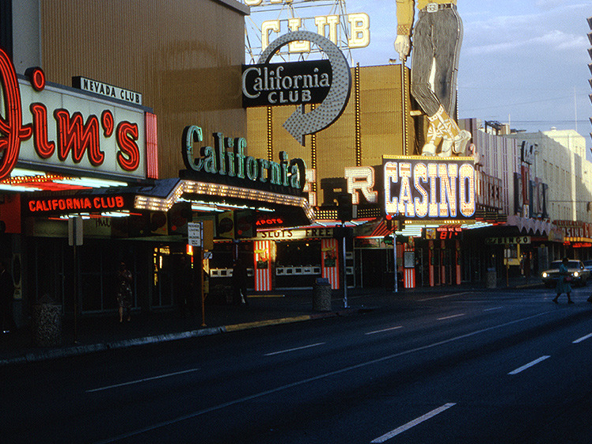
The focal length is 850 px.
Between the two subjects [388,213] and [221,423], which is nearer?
[221,423]

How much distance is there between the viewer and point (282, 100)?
31.3 meters

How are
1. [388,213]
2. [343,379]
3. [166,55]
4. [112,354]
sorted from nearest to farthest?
[343,379]
[112,354]
[166,55]
[388,213]

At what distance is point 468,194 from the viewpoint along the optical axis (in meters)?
52.1

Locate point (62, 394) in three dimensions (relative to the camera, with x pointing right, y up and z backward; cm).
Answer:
(-333, -247, -1238)

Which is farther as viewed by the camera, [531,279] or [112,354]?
[531,279]

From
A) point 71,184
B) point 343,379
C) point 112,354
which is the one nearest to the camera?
point 343,379

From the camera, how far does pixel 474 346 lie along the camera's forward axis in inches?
649

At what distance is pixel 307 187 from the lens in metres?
53.0

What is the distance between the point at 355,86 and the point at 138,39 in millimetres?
27721

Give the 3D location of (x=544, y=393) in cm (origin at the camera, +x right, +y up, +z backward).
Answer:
(311, -215, -1050)

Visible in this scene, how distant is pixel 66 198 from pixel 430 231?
32263 mm

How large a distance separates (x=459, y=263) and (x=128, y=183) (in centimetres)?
3842

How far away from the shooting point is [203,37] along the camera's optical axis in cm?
3150

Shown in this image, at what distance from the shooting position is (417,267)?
177ft

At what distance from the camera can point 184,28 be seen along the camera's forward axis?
100 ft

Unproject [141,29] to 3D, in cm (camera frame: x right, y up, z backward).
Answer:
(-504, 628, -2816)

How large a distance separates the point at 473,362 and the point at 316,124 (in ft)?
61.2

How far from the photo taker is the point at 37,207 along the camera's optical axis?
76.7ft

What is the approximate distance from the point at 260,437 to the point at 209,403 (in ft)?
7.91

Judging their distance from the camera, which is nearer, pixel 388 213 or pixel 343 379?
pixel 343 379

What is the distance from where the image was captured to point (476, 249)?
6423 cm

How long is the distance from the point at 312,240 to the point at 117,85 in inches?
1053
